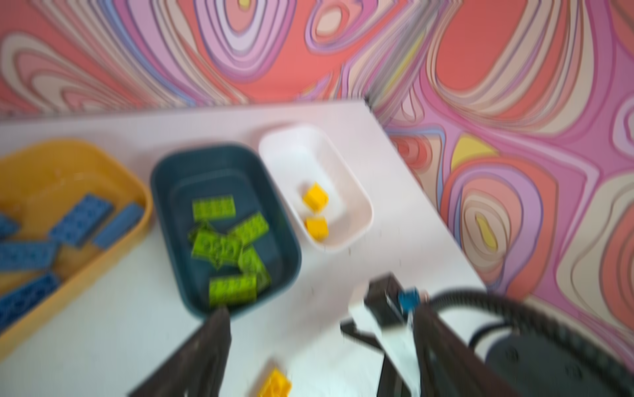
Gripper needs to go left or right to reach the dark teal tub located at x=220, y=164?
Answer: Left.
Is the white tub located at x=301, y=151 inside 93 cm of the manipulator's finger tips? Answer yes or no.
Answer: Yes.
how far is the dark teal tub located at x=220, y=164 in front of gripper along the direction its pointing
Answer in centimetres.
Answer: 32.6 cm.
